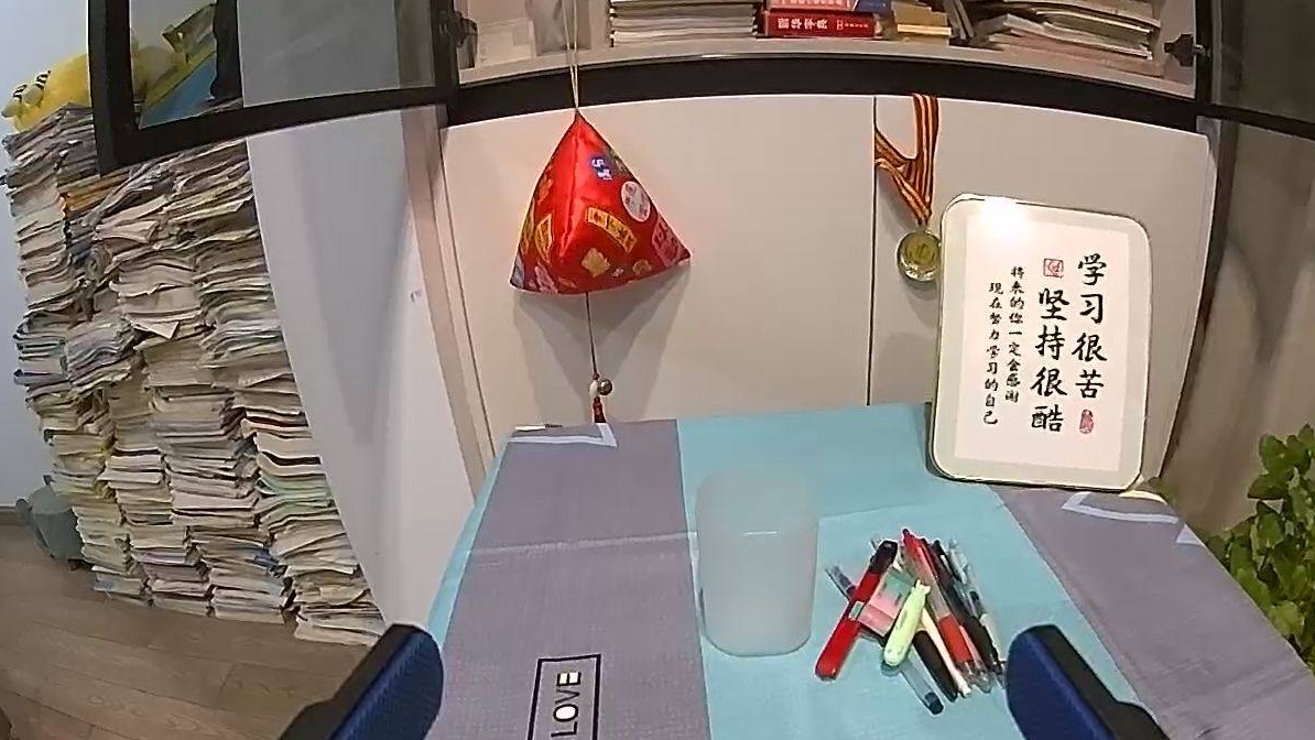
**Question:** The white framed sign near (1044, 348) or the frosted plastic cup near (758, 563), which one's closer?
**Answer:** the frosted plastic cup

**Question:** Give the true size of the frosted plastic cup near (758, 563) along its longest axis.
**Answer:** around 11.6 centimeters

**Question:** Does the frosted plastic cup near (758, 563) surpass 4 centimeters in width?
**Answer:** Yes

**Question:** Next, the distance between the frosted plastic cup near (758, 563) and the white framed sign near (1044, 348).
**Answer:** That's roughly 33.5 centimeters.

